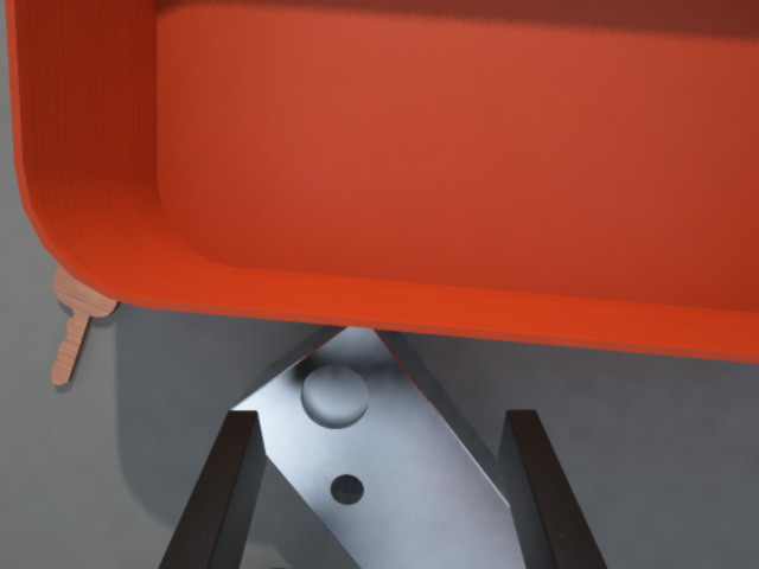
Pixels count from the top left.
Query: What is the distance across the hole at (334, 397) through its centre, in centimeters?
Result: About 2.1cm.
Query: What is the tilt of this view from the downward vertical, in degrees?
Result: About 10°.
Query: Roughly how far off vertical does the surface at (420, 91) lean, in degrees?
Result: About 90°.
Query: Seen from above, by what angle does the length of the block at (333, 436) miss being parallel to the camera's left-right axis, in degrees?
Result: About 53°.
